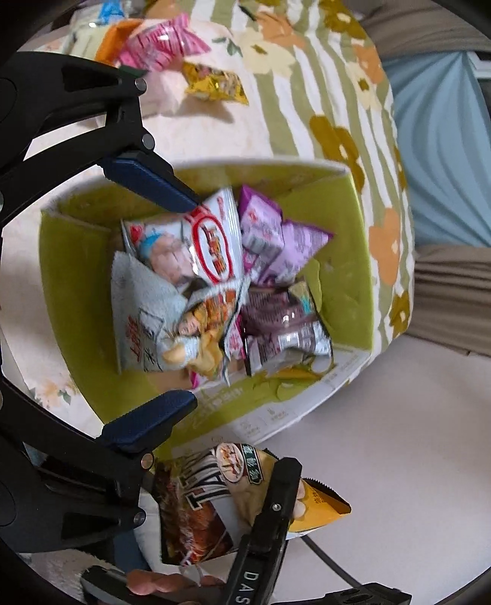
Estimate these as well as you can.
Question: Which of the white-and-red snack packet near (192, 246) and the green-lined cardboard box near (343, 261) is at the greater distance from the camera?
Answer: The green-lined cardboard box

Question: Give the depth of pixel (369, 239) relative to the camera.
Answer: Approx. 0.722m

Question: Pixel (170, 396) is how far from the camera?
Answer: Approx. 0.099m

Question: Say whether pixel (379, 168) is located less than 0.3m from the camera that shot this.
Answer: Nope

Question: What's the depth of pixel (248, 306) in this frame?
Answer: Approx. 0.267m

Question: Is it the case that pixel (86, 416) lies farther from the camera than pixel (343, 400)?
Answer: Nope

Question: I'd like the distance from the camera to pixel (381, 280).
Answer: Approx. 0.780m

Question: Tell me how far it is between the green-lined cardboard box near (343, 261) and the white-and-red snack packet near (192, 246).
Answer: Approx. 0.188m

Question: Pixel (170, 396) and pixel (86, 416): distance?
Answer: Approx. 0.238m

